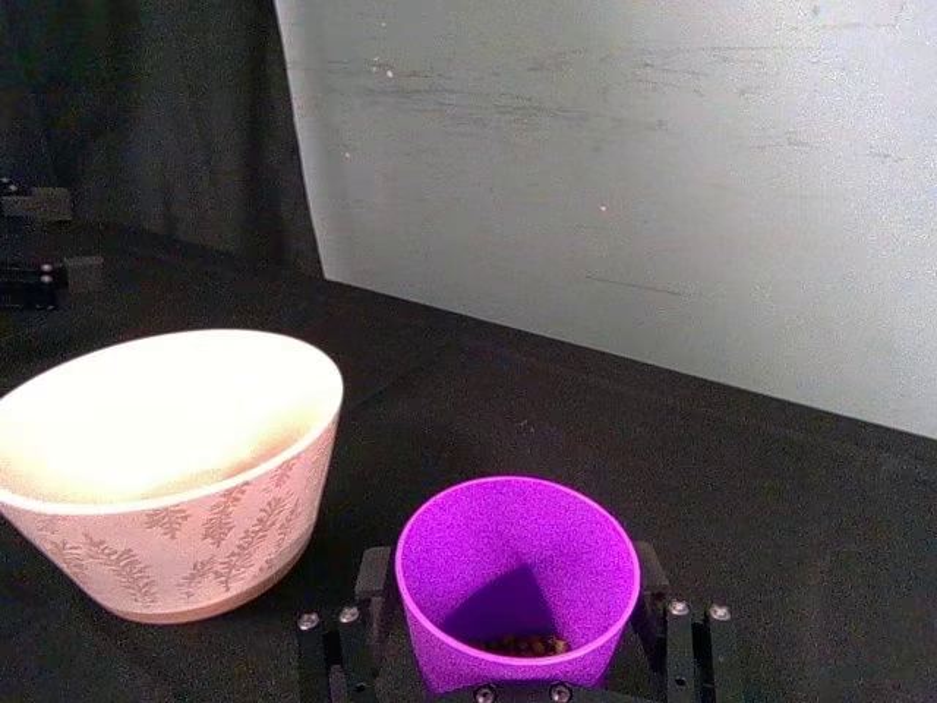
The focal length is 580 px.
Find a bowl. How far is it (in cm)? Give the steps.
Location: (163, 469)
Edge pixels: (172, 334), (172, 624)
Size in the image = 624 − 334 = 290 px
Real size ≈ 13.1 cm
Depth = focal length × real size / size in the image = 580 × 13.1 / 290 = 26.2 cm
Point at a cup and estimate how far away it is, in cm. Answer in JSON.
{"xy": [483, 564], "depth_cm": 16.5}
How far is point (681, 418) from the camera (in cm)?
36.9
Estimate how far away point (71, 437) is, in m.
0.250
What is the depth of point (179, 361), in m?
0.281
